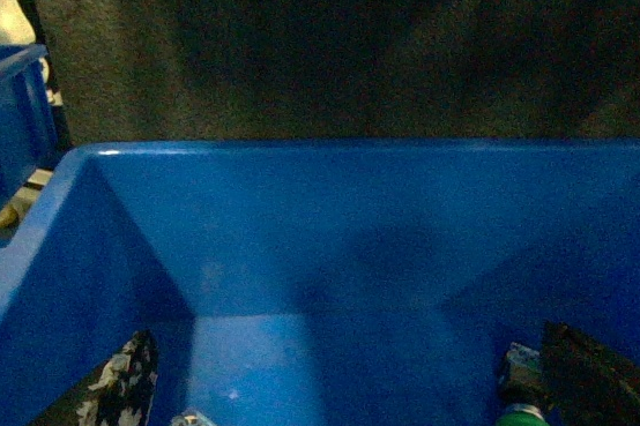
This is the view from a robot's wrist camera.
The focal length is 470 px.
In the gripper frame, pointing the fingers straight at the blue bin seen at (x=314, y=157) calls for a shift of 0.007 m to the left and 0.050 m down.
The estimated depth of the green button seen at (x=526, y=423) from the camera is 0.315 m.
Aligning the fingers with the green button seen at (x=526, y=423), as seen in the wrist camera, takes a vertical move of 0.199 m down.
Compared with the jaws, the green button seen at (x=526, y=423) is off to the right.
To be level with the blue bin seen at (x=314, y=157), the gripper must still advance 0.240 m.
